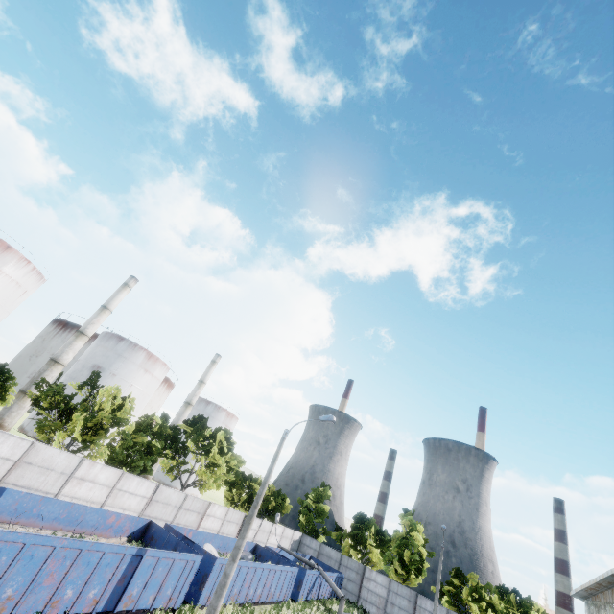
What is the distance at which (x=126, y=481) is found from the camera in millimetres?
19094

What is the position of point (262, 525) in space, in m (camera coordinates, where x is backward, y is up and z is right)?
(-31.92, -22.69, -4.64)

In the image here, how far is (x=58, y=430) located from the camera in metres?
18.5

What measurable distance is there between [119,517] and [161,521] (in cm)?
660

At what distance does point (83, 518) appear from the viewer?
576 inches

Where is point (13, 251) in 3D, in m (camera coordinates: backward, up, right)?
(-35.97, 6.46, -34.34)

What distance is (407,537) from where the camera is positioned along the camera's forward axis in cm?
3706

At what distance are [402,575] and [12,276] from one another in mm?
56669

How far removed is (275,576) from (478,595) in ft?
85.6

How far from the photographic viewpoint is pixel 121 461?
2408 cm

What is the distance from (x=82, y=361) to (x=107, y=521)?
42.1 m

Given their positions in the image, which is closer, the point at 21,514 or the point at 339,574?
the point at 21,514

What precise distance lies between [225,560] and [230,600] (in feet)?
9.48

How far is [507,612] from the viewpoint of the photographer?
32438 millimetres

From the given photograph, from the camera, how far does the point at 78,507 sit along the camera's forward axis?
47.2 feet

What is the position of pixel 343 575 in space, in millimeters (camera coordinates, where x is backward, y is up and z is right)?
(-33344, -29124, 4012)

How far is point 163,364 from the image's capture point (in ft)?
177

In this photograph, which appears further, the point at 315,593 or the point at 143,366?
the point at 143,366

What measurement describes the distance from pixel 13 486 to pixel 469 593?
42255 millimetres

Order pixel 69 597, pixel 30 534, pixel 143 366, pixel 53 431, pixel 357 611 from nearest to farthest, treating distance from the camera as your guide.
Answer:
pixel 30 534
pixel 69 597
pixel 53 431
pixel 357 611
pixel 143 366

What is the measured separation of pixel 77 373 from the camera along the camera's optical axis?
47.2m

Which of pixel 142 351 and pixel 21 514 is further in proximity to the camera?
pixel 142 351

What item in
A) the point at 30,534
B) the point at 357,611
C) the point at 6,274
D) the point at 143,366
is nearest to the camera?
the point at 30,534
